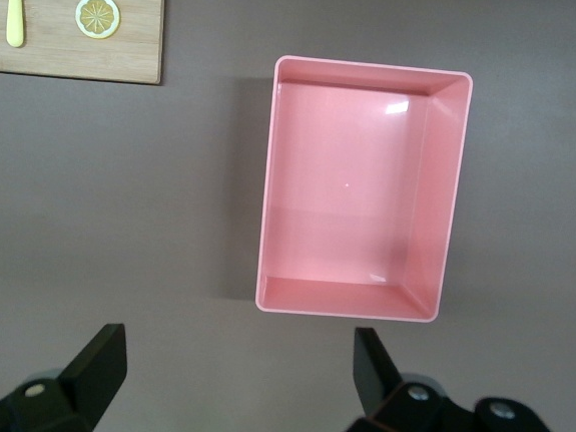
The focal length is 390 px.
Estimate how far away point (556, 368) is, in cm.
62.7
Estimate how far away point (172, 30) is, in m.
0.547
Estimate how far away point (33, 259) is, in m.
0.589
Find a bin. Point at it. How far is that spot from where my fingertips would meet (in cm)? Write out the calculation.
Where the fingertips would meet: pixel (243, 334), depth ≈ 16.4 cm
Bin: pixel (452, 192), depth ≈ 49.3 cm
Ahead = object depth - fingertip depth = 49.3 - 16.4 = 32.9 cm
Right of the fingertips ≈ 24.5 cm
Down from the fingertips ≈ -6.0 cm
Distance = √(ahead² + right² + down²) = √(32.9² + 24.5² + (-6.0)²) = 41.5 cm
